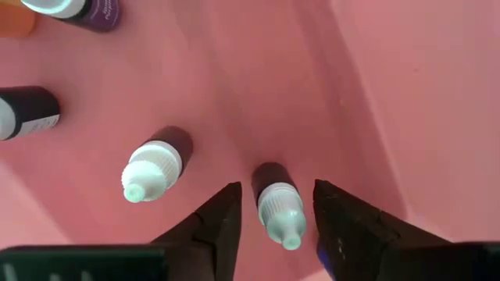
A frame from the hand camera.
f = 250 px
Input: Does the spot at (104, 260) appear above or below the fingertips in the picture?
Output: Below
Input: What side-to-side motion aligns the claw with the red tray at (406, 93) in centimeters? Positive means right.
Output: 6.3
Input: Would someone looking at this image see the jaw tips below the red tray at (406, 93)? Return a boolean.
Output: True
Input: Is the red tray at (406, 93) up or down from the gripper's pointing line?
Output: up
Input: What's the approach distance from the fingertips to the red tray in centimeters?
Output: 2.4
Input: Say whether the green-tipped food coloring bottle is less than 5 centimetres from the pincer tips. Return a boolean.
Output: True
